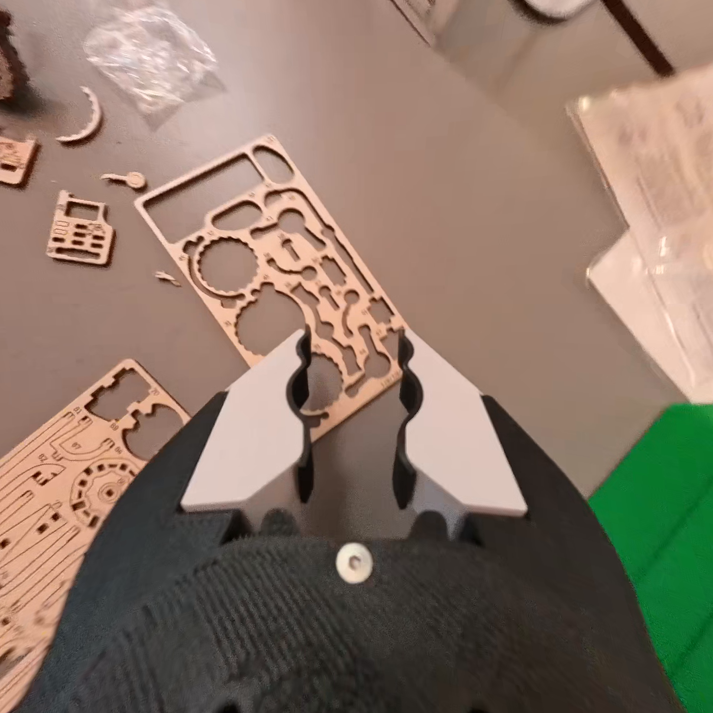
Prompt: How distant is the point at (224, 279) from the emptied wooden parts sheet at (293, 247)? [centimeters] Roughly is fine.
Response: 4 cm

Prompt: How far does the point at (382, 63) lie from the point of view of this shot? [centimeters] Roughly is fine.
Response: 20 cm

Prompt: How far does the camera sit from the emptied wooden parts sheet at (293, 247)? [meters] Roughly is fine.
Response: 0.18 m

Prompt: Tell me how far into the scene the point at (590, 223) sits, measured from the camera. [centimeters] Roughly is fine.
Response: 21 cm

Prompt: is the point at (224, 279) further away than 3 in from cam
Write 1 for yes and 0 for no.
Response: 1

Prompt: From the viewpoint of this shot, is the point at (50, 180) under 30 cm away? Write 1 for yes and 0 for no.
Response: 1

